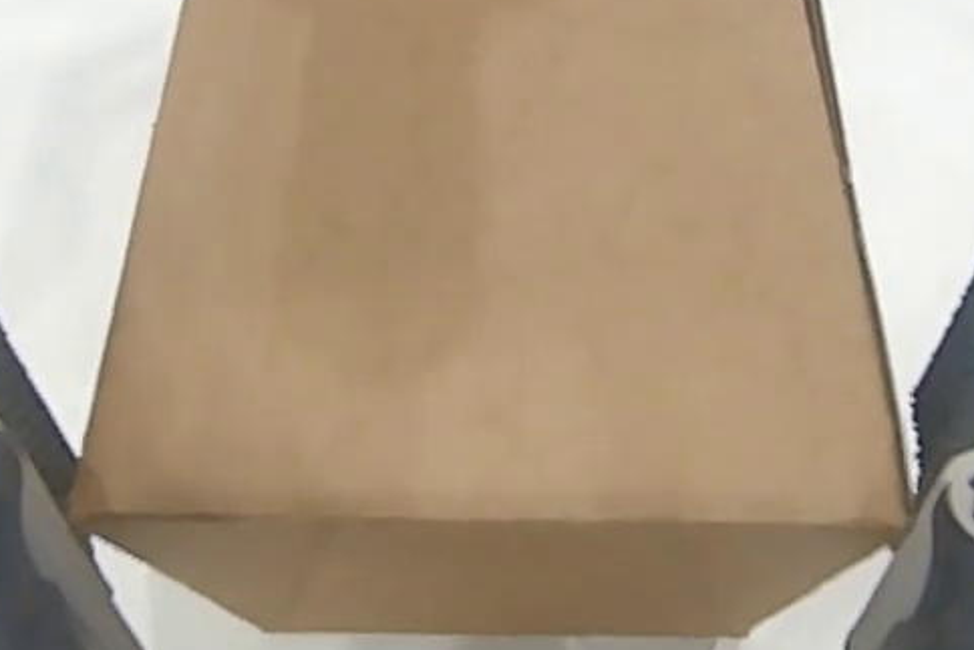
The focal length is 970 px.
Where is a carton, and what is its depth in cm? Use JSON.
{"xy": [490, 246], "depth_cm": 10.4}
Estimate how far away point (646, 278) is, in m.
0.101
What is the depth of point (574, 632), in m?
0.145
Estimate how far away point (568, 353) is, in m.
0.097
